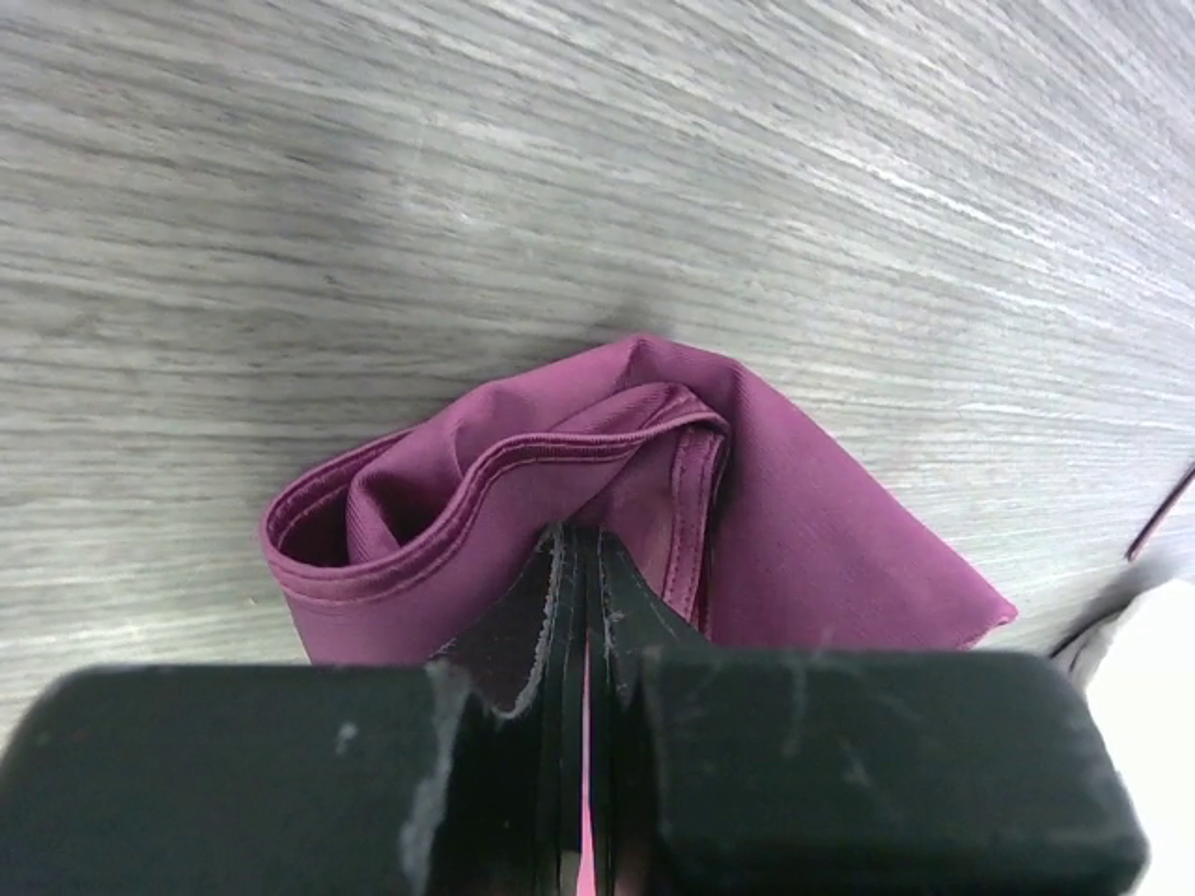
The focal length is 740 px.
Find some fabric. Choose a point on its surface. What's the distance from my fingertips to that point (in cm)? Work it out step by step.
Where the fingertips would meet: at (582, 542), depth ~ 14.9 cm
Fabric: at (645, 437), depth ~ 13.5 cm
Forward = object depth - fingertip depth = 13.5 - 14.9 = -1.4 cm
Right of the fingertips ~ 1.2 cm
Down from the fingertips ~ -2.1 cm
Straight-line distance = sqrt(forward**2 + right**2 + down**2) = sqrt((-1.4)**2 + 1.2**2 + (-2.1)**2) = 2.8 cm
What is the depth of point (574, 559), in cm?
12.4
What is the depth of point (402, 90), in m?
0.10
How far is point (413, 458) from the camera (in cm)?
12.3
